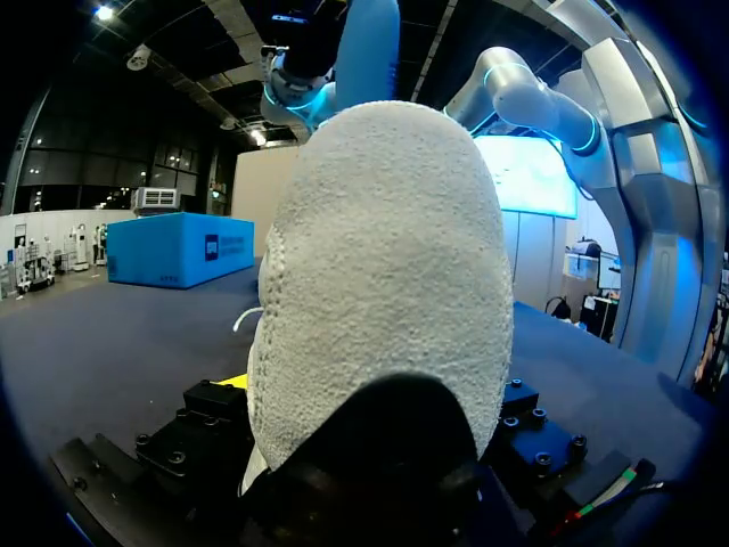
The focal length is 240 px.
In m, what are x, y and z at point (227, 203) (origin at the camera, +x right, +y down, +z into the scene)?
(-3.557, -1.983, 5.390)

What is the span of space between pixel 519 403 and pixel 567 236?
326.5cm

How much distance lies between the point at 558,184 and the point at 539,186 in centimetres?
17.7

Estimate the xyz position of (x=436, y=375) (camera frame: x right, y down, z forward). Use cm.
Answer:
(1.8, 2.3, 5.3)

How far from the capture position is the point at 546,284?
84.31 inches

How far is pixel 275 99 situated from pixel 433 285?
0.42 m

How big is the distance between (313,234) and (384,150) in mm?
31

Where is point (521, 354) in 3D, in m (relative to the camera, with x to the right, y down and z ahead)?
(0.157, 0.075, 0.193)

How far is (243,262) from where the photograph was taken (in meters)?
0.63

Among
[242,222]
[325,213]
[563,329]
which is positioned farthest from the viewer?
[242,222]

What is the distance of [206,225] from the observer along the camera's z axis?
41.7 centimetres

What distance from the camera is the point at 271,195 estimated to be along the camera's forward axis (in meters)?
2.38

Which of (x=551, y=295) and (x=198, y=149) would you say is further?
(x=198, y=149)

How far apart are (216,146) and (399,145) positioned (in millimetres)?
7165

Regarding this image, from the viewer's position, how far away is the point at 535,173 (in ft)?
4.57

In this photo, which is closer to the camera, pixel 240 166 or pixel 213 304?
pixel 213 304

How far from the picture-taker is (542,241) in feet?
6.82

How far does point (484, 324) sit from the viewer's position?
0.06 metres

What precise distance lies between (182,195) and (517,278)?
22.450 feet

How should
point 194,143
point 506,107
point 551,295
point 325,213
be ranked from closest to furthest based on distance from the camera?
point 325,213 → point 506,107 → point 551,295 → point 194,143

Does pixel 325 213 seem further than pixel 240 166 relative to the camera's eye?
No

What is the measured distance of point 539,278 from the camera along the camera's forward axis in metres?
2.15

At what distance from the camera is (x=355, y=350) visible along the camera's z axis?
54 millimetres
